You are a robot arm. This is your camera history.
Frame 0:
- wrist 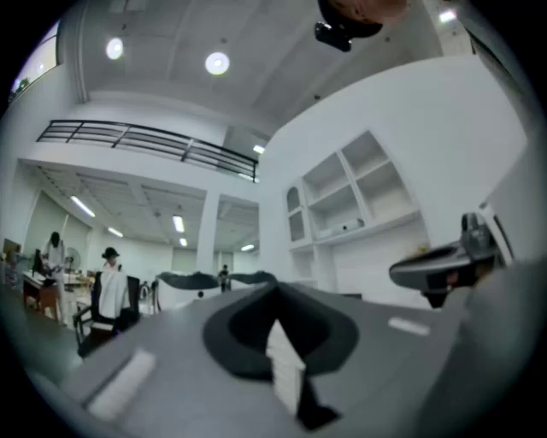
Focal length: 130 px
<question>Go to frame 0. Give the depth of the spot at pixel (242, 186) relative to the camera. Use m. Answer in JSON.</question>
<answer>{"estimate_m": 2.38}</answer>
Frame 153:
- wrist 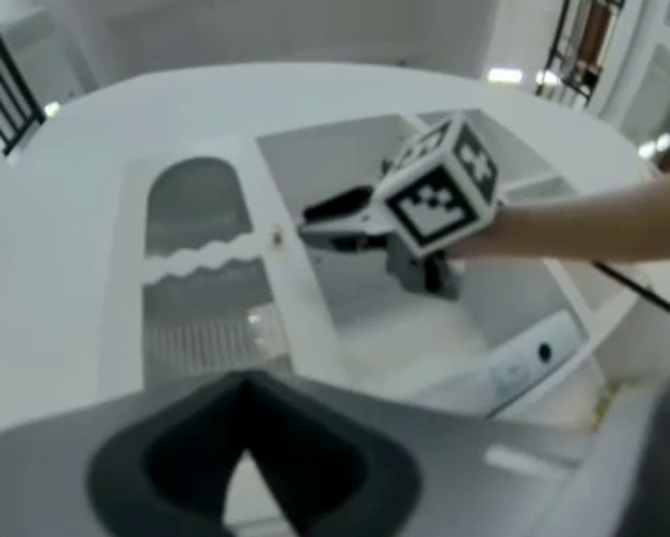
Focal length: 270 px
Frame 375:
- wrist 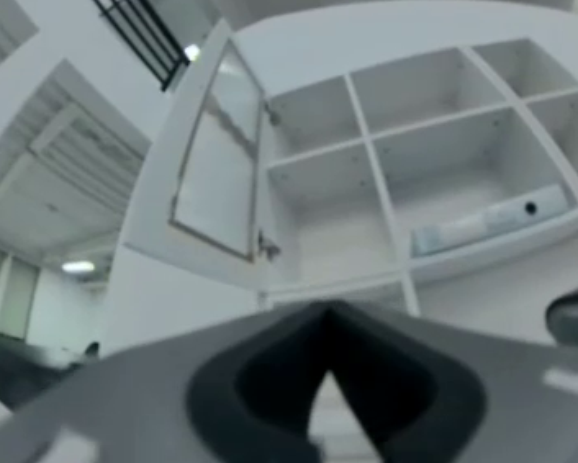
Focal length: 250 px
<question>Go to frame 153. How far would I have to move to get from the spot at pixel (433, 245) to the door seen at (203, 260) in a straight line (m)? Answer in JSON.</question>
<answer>{"estimate_m": 0.29}</answer>
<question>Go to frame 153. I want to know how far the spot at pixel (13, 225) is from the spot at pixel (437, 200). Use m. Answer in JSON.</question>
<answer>{"estimate_m": 1.39}</answer>
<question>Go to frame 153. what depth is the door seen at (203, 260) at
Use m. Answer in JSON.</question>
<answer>{"estimate_m": 0.36}</answer>
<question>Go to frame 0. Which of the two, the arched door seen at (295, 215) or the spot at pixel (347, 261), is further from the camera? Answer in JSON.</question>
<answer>{"estimate": "arched door seen at (295, 215)"}</answer>
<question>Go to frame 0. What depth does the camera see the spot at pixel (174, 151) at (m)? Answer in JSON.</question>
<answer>{"estimate_m": 1.99}</answer>
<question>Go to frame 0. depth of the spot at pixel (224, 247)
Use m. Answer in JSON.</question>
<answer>{"estimate_m": 6.35}</answer>
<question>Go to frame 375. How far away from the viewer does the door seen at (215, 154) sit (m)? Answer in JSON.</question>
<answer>{"estimate_m": 0.44}</answer>
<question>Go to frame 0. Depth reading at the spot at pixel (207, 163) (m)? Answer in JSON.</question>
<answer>{"estimate_m": 2.32}</answer>
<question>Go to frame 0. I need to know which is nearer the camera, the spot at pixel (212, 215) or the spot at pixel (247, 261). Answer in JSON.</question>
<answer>{"estimate": "spot at pixel (212, 215)"}</answer>
